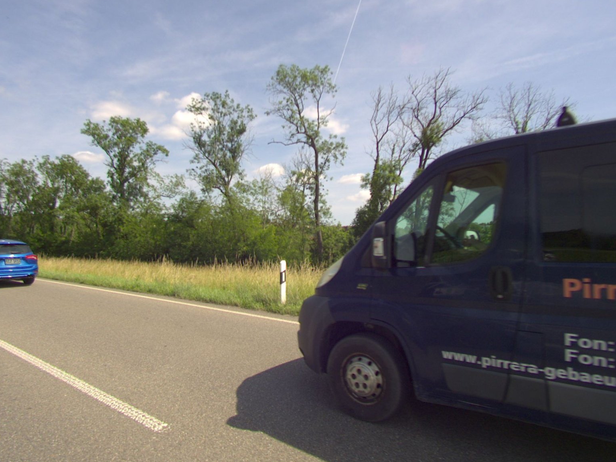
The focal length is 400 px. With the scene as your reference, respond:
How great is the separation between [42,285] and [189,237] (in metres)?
31.5

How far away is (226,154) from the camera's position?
4617 centimetres

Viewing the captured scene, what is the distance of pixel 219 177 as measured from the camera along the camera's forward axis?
44487 millimetres

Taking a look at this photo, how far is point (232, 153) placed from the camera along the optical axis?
48.5 m

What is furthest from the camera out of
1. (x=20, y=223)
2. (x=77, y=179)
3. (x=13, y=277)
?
(x=20, y=223)

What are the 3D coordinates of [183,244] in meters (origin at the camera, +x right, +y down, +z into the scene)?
(-15.17, 1.56, 47.30)

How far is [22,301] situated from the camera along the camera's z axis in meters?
8.97

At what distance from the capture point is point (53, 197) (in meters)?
60.1

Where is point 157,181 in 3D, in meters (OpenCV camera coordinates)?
(-21.23, -6.74, 54.32)

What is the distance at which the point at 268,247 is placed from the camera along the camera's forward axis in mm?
41403

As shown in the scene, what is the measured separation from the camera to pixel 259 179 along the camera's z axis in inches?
1999

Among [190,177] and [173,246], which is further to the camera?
[173,246]

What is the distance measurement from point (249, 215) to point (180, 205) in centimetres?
955

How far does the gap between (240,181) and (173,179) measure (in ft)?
54.2

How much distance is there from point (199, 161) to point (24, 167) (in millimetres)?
37846

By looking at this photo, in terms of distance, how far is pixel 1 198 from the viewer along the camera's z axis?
6192 centimetres

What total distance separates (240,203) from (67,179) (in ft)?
113

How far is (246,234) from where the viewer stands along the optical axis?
41.9m

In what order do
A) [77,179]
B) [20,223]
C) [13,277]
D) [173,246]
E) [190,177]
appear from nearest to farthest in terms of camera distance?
[13,277], [190,177], [173,246], [77,179], [20,223]

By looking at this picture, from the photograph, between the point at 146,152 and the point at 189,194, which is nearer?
the point at 189,194

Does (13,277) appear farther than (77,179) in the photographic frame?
No

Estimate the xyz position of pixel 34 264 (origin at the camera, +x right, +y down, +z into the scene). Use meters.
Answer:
(-7.83, 0.92, 10.77)

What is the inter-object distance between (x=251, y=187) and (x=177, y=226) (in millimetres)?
10236
